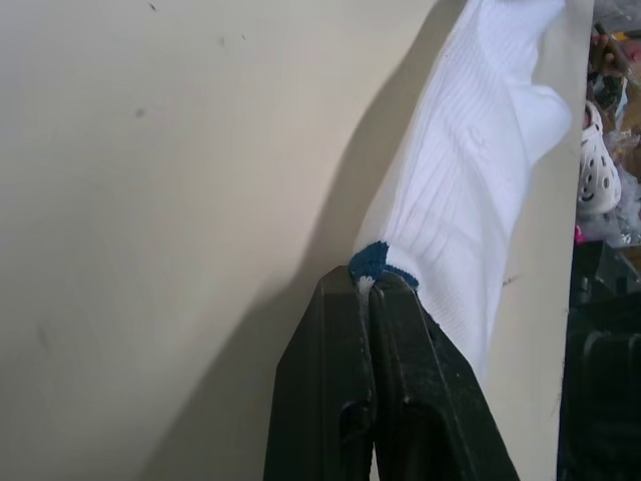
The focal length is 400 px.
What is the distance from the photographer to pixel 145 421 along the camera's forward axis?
0.073 m

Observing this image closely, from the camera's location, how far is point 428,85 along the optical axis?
5.13 inches

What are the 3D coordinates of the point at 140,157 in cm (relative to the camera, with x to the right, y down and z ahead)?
(-4.0, -1.8, 8.7)

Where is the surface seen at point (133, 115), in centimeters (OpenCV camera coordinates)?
(-4.2, -2.8, 8.9)

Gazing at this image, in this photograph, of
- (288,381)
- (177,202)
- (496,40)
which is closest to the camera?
(288,381)

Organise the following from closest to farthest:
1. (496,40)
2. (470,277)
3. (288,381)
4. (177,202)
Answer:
(288,381)
(177,202)
(470,277)
(496,40)

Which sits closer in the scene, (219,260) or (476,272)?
(219,260)

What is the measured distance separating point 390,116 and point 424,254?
0.186 ft

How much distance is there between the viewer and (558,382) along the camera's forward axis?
15.9 centimetres

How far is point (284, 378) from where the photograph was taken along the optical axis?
64 millimetres

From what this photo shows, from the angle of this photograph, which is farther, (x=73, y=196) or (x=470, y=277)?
(x=470, y=277)

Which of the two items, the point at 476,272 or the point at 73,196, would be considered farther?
the point at 476,272

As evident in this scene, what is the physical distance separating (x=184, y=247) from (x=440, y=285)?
0.216ft

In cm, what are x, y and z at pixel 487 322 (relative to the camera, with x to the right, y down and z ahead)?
(4.9, 2.4, 11.5)

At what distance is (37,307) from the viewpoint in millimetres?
69

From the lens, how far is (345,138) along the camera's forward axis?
120mm

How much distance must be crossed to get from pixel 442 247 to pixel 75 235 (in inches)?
3.45

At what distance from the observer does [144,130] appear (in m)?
0.089

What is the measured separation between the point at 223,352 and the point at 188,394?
11mm

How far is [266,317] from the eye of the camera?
0.091m

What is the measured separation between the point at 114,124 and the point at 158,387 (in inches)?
2.22

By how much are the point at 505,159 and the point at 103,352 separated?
139 millimetres

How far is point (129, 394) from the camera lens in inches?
2.85
